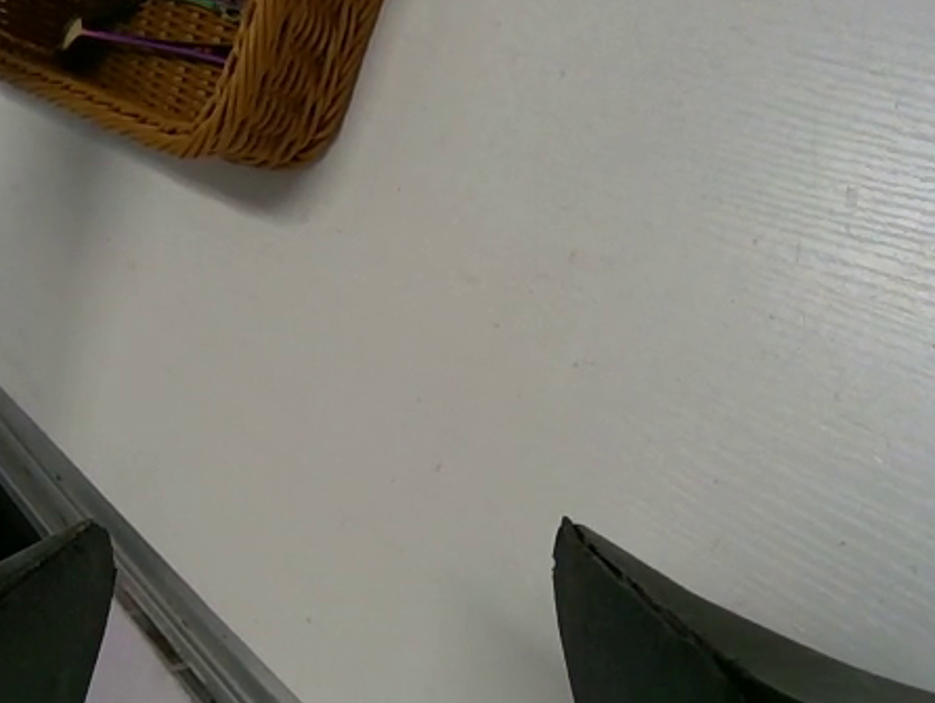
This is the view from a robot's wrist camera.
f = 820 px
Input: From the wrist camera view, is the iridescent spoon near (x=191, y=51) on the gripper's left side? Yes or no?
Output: Yes.
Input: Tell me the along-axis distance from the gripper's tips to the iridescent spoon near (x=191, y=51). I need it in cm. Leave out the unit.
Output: 36.0
